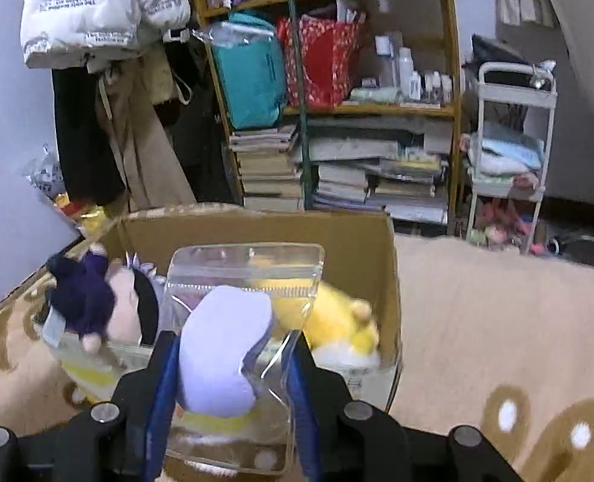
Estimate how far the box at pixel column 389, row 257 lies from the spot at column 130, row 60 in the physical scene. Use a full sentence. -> The distance separating the spot at column 130, row 60 and the box at pixel column 389, row 257 is roughly 40.3in.
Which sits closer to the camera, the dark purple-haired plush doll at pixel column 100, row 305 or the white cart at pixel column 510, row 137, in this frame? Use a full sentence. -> Of the dark purple-haired plush doll at pixel column 100, row 305 and the white cart at pixel column 510, row 137, the camera is closer to the dark purple-haired plush doll.
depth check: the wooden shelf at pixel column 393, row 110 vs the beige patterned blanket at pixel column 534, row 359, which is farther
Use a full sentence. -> Ranking the wooden shelf at pixel column 393, row 110 and the beige patterned blanket at pixel column 534, row 359 by depth, the farther comes out as the wooden shelf.
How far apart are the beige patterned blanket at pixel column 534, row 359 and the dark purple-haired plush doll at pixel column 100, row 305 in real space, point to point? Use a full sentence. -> As the crow flies, the beige patterned blanket at pixel column 534, row 359 to the dark purple-haired plush doll at pixel column 100, row 305 is 14.0in.
